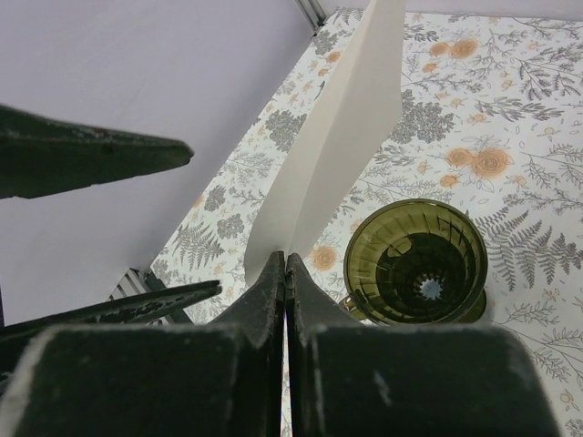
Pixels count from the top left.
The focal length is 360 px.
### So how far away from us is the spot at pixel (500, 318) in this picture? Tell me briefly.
The spot at pixel (500, 318) appears at a camera distance of 39.9 cm.

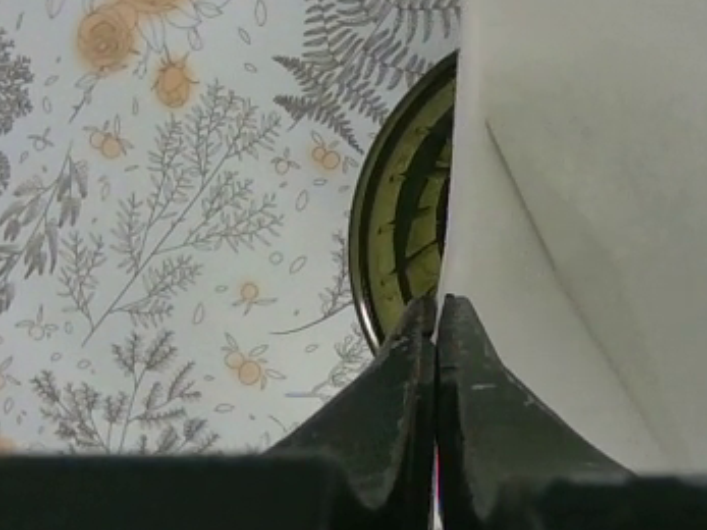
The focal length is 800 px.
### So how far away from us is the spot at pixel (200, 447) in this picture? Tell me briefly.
The spot at pixel (200, 447) appears at a camera distance of 43.2 cm.

